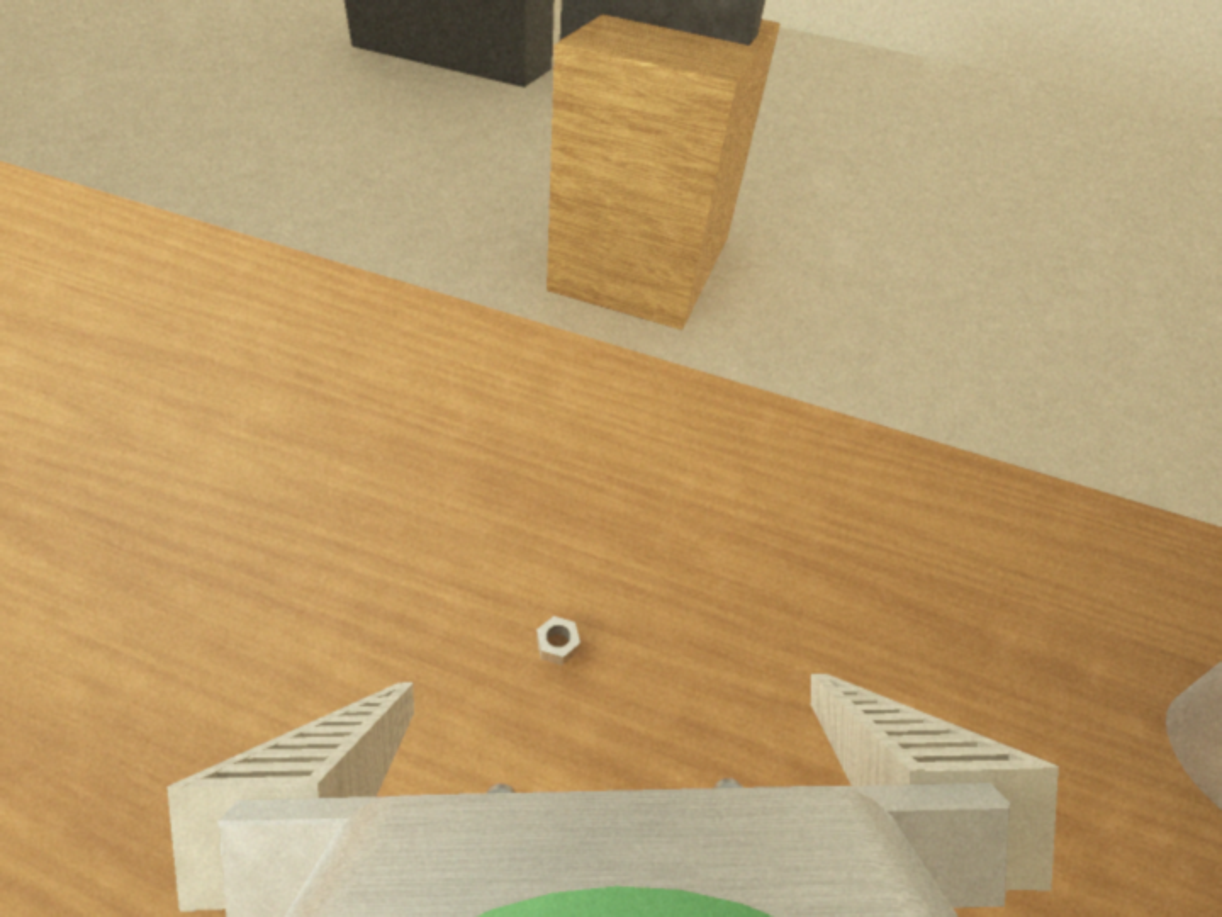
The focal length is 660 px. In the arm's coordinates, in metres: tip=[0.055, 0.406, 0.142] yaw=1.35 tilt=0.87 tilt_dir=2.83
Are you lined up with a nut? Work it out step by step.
Nut: pixel (557, 629)
Spot straight below the gripper: (593, 774)
Gap right in the image ≈ -0.013 m
Gap up in the image ≈ 0.045 m
Image right, in the arm's axes = (cos(yaw), sin(yaw)) = (cos(1.35), sin(1.35)) = (0.219, 0.976)
Image up, in the arm's axes = (-sin(yaw), cos(yaw)) = (-0.976, 0.219)
Move = gap right · image right + gap up · image up = -0.013 · (0.219, 0.976) + 0.045 · (-0.976, 0.219) = (-0.047, -0.003) m
New position = tip + move = (0.055, 0.406) + (-0.047, -0.003) = (0.008, 0.403) m
Length of the move = √((-0.047)² + (-0.003)²) = 0.047 m
Lined up (within 0.02 m)? 0.047 ≥ 0.02, so no
